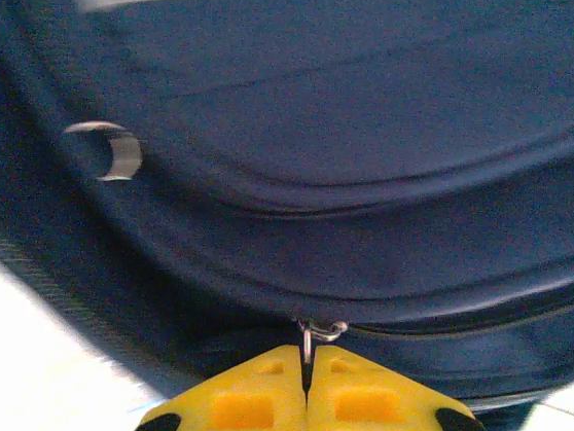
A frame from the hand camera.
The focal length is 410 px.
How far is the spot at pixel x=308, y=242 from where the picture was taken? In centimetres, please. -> Approximately 11 cm.
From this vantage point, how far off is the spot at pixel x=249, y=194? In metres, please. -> Approximately 0.12 m.
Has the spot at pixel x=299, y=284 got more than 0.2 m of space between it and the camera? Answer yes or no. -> No.
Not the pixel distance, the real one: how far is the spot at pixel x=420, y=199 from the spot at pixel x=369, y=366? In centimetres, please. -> Approximately 6 cm.
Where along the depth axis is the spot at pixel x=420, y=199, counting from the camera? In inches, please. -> Approximately 5 in.
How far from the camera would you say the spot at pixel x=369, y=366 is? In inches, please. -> Approximately 3 in.
